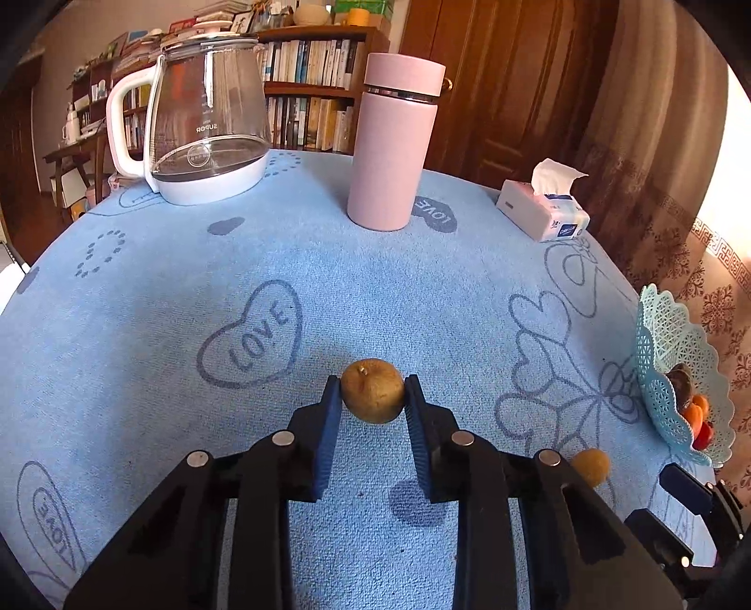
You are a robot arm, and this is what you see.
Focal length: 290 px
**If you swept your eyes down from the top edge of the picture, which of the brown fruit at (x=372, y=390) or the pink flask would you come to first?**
the pink flask

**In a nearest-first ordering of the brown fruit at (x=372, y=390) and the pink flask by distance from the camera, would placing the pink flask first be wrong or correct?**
wrong

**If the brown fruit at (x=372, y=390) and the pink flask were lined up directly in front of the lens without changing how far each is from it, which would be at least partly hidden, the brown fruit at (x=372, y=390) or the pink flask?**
the pink flask

